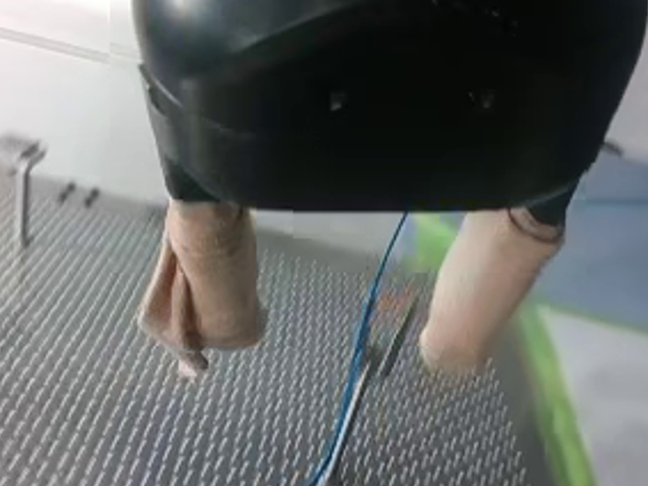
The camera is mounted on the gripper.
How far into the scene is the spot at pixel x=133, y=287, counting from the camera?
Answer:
703 millimetres
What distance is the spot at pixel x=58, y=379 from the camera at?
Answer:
565 millimetres
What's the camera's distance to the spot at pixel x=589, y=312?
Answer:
920 millimetres
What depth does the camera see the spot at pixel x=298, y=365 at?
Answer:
667 millimetres
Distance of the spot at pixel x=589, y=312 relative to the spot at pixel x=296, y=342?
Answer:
436 millimetres
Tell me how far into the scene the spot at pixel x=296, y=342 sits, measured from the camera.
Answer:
699 millimetres
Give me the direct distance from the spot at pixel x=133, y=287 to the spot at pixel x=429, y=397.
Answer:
315 millimetres
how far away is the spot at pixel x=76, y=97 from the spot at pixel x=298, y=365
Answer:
806 millimetres
